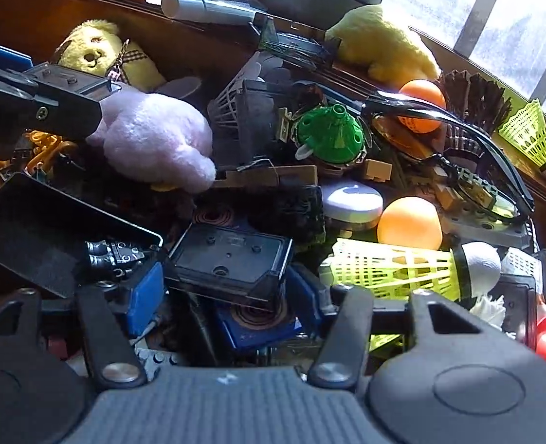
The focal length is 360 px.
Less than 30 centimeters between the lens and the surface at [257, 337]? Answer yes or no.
yes
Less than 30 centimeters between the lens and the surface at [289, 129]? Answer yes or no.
yes
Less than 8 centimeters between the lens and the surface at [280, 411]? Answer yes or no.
yes
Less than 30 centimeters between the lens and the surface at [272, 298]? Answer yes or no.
yes
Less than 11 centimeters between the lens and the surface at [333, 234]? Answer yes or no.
no
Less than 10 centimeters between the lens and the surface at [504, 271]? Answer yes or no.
no
